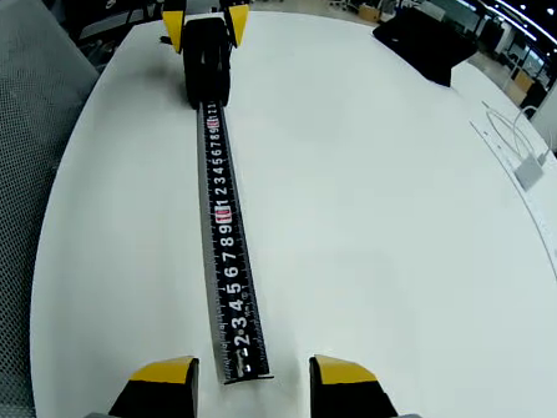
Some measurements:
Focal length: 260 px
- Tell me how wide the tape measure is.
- 0.9 inches
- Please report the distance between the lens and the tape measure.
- 5.7 inches
